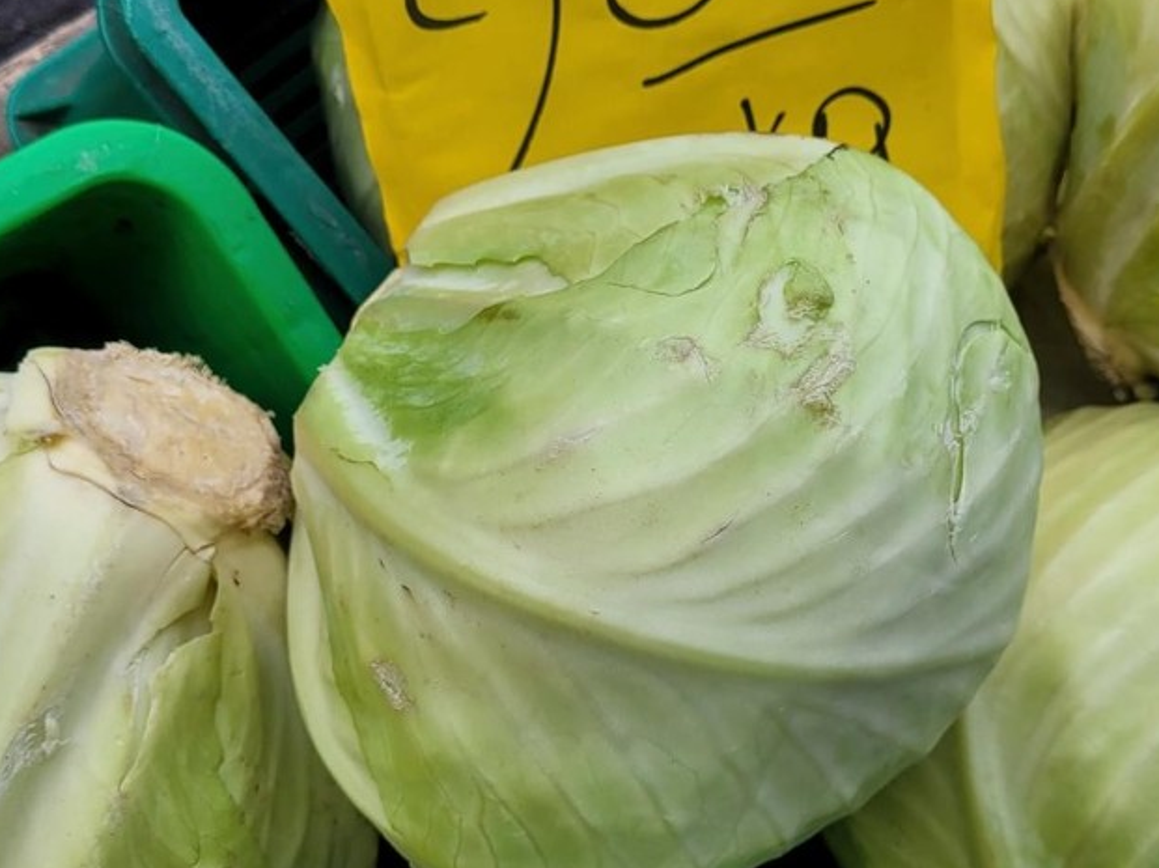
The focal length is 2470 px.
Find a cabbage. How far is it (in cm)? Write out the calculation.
Pixel: (657, 518)
Edge pixels: (385, 829), (926, 193)
Span in pixels = sqrt((926 - 385)^2 + (829 - 193)^2) = 835 px
True span ≈ 20.3 cm
Distance from the camera = focal length * true span / span in pixels = 2470 * 20.3 / 835 = 60.0 cm
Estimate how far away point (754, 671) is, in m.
0.592
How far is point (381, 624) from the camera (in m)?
0.606
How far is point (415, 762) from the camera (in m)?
0.610
